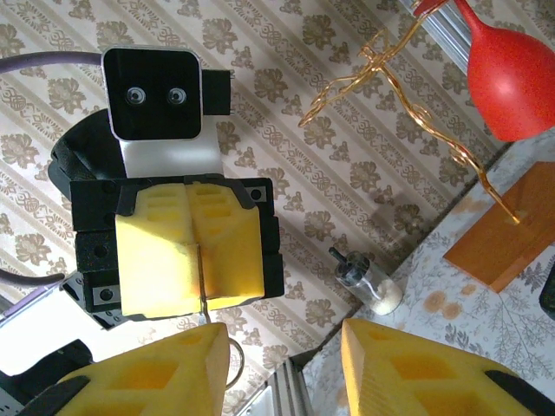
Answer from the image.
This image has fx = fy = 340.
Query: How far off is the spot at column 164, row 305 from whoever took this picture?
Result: 103 millimeters
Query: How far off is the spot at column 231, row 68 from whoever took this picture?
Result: 667 millimeters
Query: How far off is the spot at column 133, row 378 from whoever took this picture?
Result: 69 millimeters
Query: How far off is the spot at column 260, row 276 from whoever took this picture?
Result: 119 millimeters
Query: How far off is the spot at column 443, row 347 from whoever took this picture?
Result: 71 millimeters
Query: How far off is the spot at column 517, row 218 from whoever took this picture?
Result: 480 millimeters
